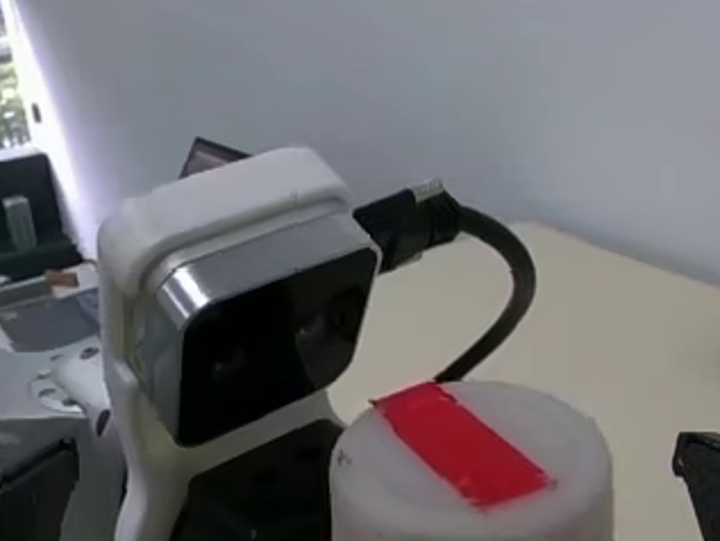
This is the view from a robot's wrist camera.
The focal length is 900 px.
(1) Is the cap at (473, 487) at a shallower depth than the spot at (216, 364)?
Solution: Yep
(2) Distance of the spot at (26, 364) from the lens (inches)? A rough figure will do.
Solution: 11
(3) What's the distance from my viewpoint to the spot at (507, 458) (inches)? A rough figure will do.
Solution: 4
(4) For this image, determine the depth of the spot at (425, 473). Answer in inches. A rough figure will do.
Solution: 4
(5) how far the spot at (216, 364) from the spot at (523, 501)
Answer in inches. A rough figure will do.
Solution: 3
(6) Let me know the depth of the spot at (450, 392). Answer in inches. A rough figure will do.
Solution: 5
(7) Determine the distance from the cap at (473, 487) to the spot at (26, 364). Answer in inches. A rough figure will do.
Solution: 8
(8) I'd like to know the distance between the spot at (450, 392) and the spot at (230, 521). Answer in inches. A rough figure will do.
Solution: 3
